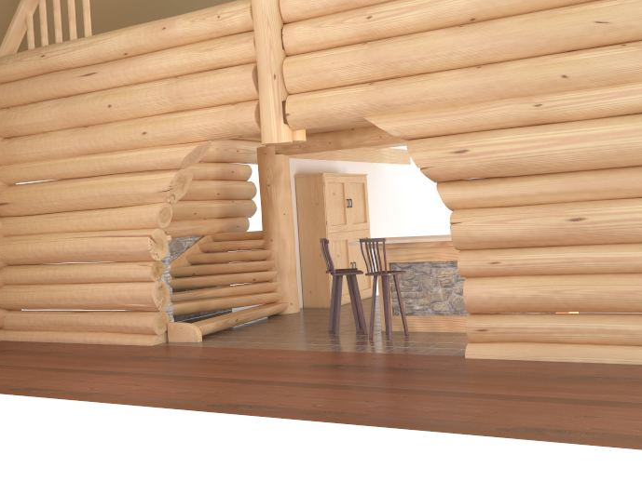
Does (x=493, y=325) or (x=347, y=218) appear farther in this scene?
(x=347, y=218)

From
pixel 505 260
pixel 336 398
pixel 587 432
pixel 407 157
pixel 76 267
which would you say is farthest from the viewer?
pixel 407 157

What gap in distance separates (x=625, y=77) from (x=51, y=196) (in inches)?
320

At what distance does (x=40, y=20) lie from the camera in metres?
12.4

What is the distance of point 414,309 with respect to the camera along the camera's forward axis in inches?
448

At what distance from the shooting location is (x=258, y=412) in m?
7.14

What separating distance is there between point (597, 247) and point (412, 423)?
3.25 m

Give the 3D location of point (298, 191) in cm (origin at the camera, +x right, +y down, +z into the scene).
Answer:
(-41, -89, 1495)

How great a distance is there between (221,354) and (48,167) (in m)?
4.26

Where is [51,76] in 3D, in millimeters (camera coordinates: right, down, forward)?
(-4053, -2470, 12169)

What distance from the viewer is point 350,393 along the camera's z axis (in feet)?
25.3

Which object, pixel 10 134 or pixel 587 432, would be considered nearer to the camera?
pixel 587 432

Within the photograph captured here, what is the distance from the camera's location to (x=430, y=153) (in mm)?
9269

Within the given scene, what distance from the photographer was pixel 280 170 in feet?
46.7

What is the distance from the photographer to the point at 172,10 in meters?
15.3

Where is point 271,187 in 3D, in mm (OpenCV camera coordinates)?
(-852, -915, 14203)

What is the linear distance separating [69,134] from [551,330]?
732cm

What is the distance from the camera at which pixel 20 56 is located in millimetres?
12430

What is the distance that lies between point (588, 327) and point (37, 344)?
7.79m

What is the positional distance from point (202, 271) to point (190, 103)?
3.77 meters

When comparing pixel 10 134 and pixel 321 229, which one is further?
pixel 321 229

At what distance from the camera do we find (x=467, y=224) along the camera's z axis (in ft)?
30.0

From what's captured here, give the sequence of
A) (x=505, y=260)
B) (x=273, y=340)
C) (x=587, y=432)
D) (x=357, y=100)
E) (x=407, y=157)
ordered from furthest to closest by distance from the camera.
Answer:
(x=407, y=157), (x=273, y=340), (x=357, y=100), (x=505, y=260), (x=587, y=432)
